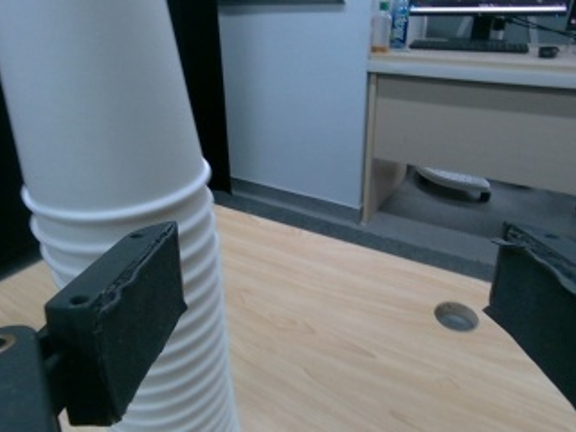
nearer item, the point at column 26, row 26 vs the desk @ column 537, row 99	point at column 26, row 26
the point at column 128, row 186 distance from viewpoint (centimeters)	18.0
estimated 3D distance, the desk @ column 537, row 99 to the point at column 87, row 170 (centimeters)	144.2
deeper of the point at column 74, row 117 and the point at column 227, row 47	point at column 227, row 47
the point at column 128, row 186 to the point at column 74, row 117 dist (centimeters)	3.5
the point at column 256, row 166 depth (from camera) (centimeters)	202.6
shallower of the point at column 87, row 170 and the point at column 2, row 378	point at column 2, row 378
